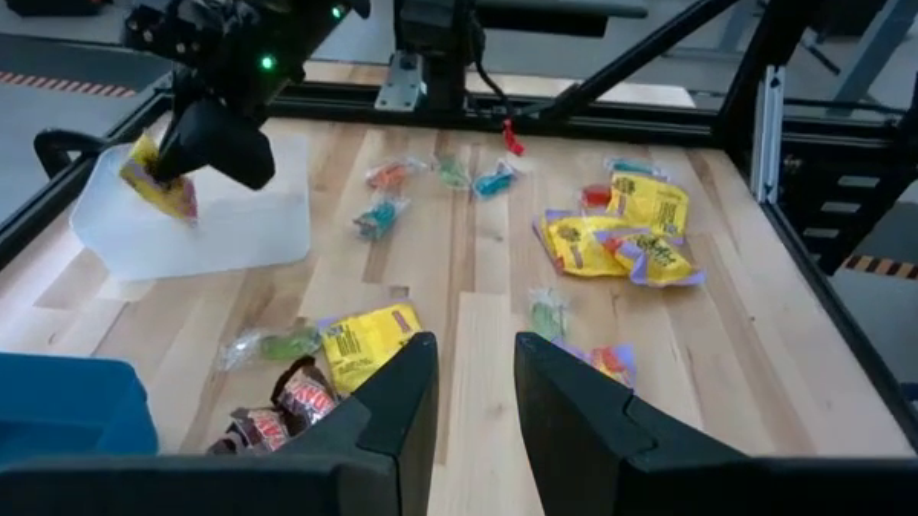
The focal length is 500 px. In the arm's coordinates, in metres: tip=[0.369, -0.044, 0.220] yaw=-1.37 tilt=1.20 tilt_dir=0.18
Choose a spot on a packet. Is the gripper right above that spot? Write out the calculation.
Packet: pixel (153, 182)
Where the gripper would land: below the image
Offset right in the image ≈ -0.227 m
Offset up in the image ≈ 0.271 m
Image right, in the arm's axes = (cos(yaw), sin(yaw)) = (cos(-1.37), sin(-1.37)) = (0.199, -0.980)
Image up, in the arm's axes = (-sin(yaw), cos(yaw)) = (0.980, 0.199)
Move = offset right × image right + offset up × image up = -0.227 × (0.199, -0.980) + 0.271 × (0.980, 0.199) = (0.220, 0.276) m
Target = tip + move = (0.369, -0.044) + (0.220, 0.276) = (0.589, 0.232) m
Distance to move = √(0.220² + 0.276²) = 0.353 m
Lined up (within 0.02 m)? 0.353 ≥ 0.02, so no
